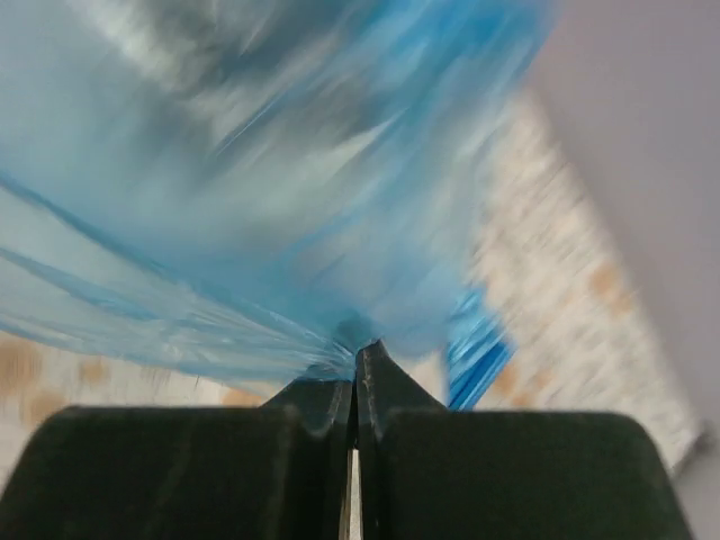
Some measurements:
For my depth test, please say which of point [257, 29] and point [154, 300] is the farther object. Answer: point [257, 29]
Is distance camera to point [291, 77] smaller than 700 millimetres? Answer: yes
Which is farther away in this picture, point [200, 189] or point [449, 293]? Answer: point [449, 293]
